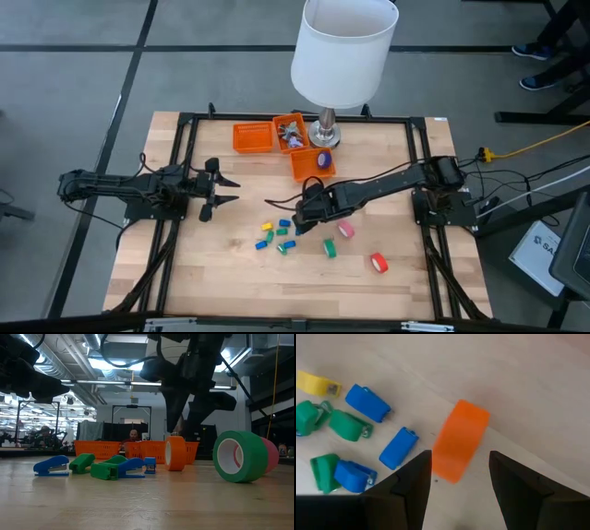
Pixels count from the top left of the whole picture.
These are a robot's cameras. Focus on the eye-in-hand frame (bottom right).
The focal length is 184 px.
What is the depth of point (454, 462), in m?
0.114
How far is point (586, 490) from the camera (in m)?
0.159
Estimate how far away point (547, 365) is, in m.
0.155
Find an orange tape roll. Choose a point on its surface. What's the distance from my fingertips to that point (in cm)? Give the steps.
Where the fingertips would meet: pixel (463, 459), depth ~ 10.9 cm
Orange tape roll: pixel (459, 439), depth ~ 11.0 cm
Ahead = object depth - fingertip depth = 11.0 - 10.9 = 0.1 cm
Right of the fingertips ~ -0.2 cm
Down from the fingertips ~ -1.2 cm
Straight-line distance = sqrt(ahead**2 + right**2 + down**2) = sqrt(0.1**2 + (-0.2)**2 + (-1.2)**2) = 1.2 cm
